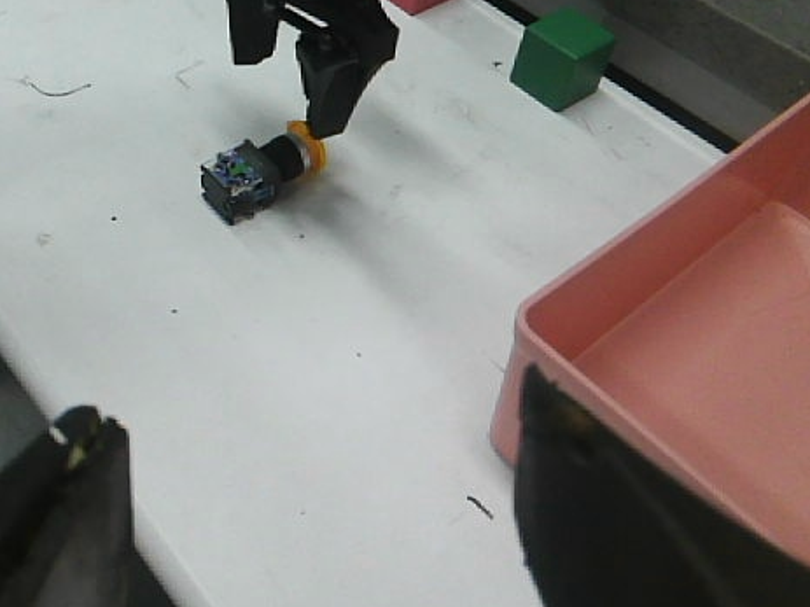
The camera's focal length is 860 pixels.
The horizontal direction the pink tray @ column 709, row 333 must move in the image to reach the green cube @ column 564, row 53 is left.
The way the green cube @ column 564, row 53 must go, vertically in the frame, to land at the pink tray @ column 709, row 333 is down.
